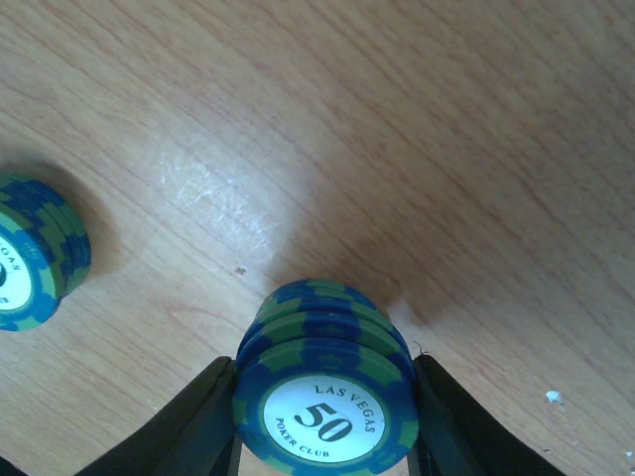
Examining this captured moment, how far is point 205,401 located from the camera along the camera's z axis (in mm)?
68

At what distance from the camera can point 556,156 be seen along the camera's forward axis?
0.084m

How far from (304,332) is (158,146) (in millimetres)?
60

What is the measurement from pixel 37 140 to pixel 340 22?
0.085 meters

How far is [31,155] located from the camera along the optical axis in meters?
0.105

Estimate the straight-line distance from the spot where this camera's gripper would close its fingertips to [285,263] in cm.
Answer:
3.0

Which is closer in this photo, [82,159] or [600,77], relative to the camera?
[600,77]

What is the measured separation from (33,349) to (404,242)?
0.134 m

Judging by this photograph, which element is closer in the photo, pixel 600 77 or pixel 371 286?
pixel 600 77

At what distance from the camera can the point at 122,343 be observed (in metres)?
0.128

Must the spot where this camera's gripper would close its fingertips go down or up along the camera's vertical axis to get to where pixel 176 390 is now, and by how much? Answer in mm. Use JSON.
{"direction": "down", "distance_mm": 18}

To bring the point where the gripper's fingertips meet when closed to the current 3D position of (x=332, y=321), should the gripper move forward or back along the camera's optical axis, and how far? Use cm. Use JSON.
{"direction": "back", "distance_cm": 1.8}

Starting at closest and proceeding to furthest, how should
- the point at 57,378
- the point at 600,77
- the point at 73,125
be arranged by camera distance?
the point at 600,77 < the point at 73,125 < the point at 57,378

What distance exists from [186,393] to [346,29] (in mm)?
79

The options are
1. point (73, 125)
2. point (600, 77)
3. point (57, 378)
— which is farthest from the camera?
point (57, 378)

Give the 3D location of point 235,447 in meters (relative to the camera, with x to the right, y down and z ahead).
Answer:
(-0.019, 0.047, 0.087)

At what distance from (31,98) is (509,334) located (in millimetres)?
139

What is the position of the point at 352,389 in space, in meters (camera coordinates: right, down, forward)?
(0.007, 0.030, 0.076)

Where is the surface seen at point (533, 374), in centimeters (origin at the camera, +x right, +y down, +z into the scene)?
(6.0, 3.8, 10.7)

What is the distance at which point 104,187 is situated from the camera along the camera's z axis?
0.106m

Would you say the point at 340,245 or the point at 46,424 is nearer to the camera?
the point at 340,245

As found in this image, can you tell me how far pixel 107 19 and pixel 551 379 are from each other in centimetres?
14.5

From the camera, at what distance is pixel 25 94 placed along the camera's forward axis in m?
0.098

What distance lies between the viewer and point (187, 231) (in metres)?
0.107

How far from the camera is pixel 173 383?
0.131 meters

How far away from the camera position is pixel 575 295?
0.096 meters

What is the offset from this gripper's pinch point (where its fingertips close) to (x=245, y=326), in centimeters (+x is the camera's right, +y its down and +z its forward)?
(-2.3, -0.7, 2.1)
